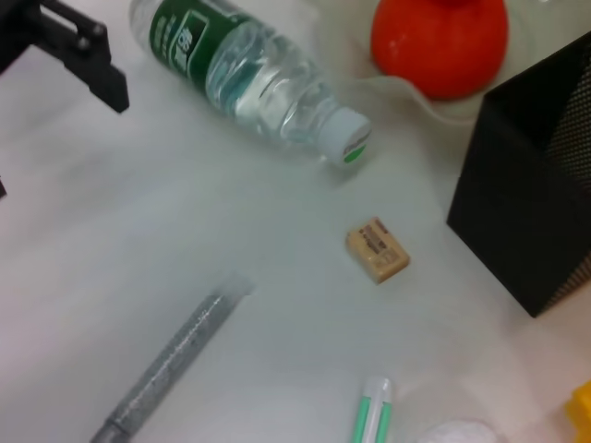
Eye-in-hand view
Someone meant to say 'the left one' of the bottle @ column 253, row 74 and the eraser, as the camera sees them, but said 'the right one' by mistake. Which did they intend, the eraser or the bottle @ column 253, row 74? Answer: the bottle
If the arm was aimed at the bottle @ column 253, row 74 but stopped at the eraser, on which side of its target did it miss, left or right? Answer: right
In OpenGL-style texture coordinates with v = 0 at the bottom of the image, which has the smaller v, the eraser or the bottle @ column 253, row 74? Answer: the eraser
